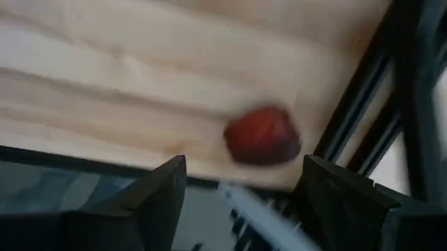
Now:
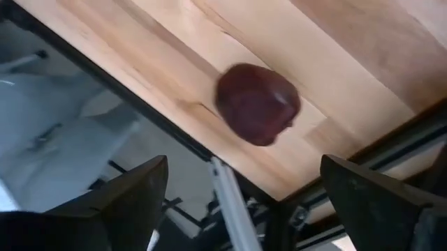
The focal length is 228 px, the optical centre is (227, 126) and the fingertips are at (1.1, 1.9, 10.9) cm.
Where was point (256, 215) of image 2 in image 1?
[283, 210]
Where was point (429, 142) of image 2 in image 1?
[382, 75]
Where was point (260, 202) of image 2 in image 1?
[278, 199]
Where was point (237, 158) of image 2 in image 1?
[243, 172]
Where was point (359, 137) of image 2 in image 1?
[326, 104]
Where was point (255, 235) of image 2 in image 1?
[293, 228]
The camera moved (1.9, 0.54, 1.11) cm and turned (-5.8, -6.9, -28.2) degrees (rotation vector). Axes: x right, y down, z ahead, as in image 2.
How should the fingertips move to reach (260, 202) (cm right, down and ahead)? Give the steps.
Match in image 1: (278, 199)
Lens distortion: small
With the camera's turn undone = (278, 199) rotated by (5.8, 6.9, 28.2) degrees = (269, 198)
Disparity in x = 269 − 260 = 9 px, too small to triangulate
Estimated depth ≈ 29.8 cm
Right of the camera = (x − centre x) × depth ÷ focal length = (260 − 227) × 29.8 ÷ 228 = 4.3 cm
Down from the camera = (y − centre y) × depth ÷ focal length = (202 − 126) × 29.8 ÷ 228 = 9.9 cm
From the fingertips = (right, down, depth) − fingertips = (4.3, 9.9, 29.8) − (1.1, 1.9, 10.9) = (3.2, 8.0, 18.9) cm
Between the fingers? no
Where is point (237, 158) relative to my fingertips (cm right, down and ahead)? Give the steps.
Match in image 1: (243, 172)
Lens distortion: small
With the camera's turn undone = (243, 172) rotated by (5.8, 6.9, 28.2) degrees = (251, 158)
Disparity in x = 251 − 237 = 14 px
Pixels from centre = 251 − 227 = 24 px
Depth = (focal length × move right − pixels from centre × move ahead) ÷ disparity = (228 × 1.9 − 24 × 1.11) ÷ 14 = (433.2 − 26.64) ÷ 14 = 406.56 ÷ 14 = 29.0 cm
Right of the camera = (x − centre x) × depth ÷ focal length = (237 − 227) × 29.0 ÷ 228 = 1.3 cm
Down from the camera = (y − centre y) × depth ÷ focal length = (158 − 126) × 29.0 ÷ 228 = 4.1 cm
From the fingertips = (right, down, depth) − fingertips = (1.3, 4.1, 29.0) − (1.1, 1.9, 10.9) = (0.2, 2.2, 18.1) cm
Between the fingers? no
